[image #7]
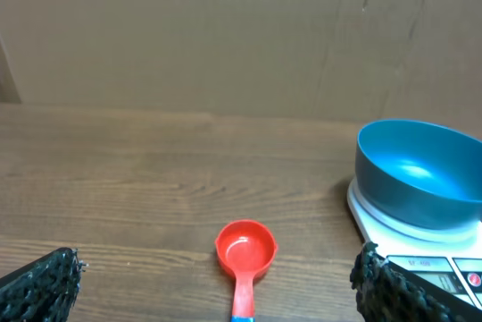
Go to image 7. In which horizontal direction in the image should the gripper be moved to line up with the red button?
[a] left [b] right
[b] right
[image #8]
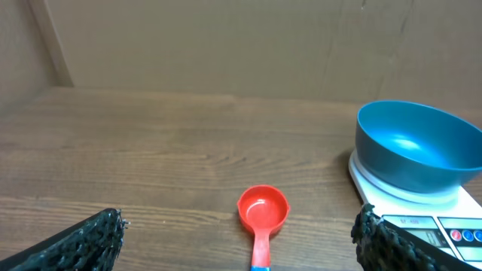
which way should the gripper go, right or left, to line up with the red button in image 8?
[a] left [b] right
[b] right
